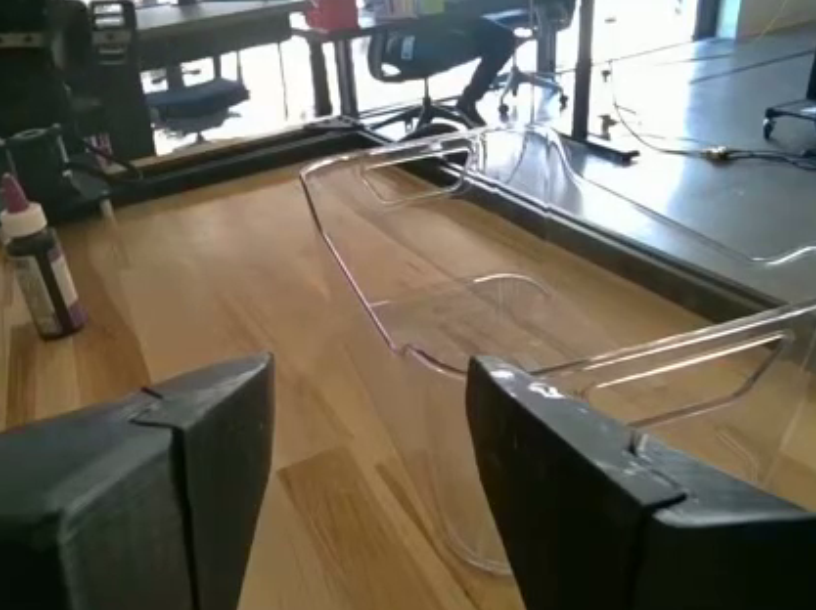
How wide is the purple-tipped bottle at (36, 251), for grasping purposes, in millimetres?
My estimate is 33 mm.
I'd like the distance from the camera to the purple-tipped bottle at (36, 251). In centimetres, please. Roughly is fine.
Approximately 43 cm.
